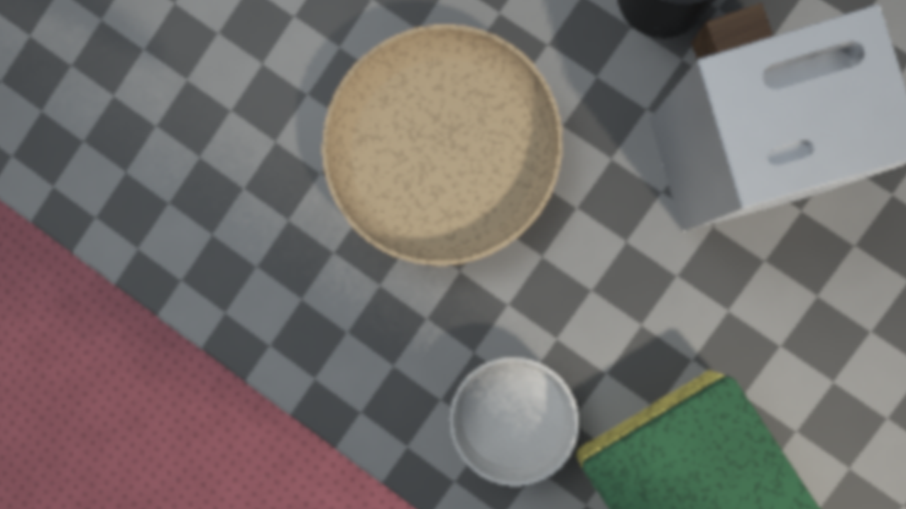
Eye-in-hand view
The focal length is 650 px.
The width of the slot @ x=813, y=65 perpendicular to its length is 1 centimetre.
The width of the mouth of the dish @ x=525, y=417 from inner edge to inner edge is 5 centimetres.
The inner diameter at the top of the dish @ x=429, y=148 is 10 centimetres.
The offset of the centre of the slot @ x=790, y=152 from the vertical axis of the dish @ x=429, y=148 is 13 centimetres.
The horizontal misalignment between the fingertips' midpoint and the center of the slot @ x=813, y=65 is 18 centimetres.
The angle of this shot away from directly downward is 6°.
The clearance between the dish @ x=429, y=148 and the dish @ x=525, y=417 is 5 centimetres.
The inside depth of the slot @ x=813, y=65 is 1 centimetre.
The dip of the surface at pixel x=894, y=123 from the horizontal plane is 0°.
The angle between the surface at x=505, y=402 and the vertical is 90°.
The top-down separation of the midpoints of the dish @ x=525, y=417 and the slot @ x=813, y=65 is 17 centimetres.
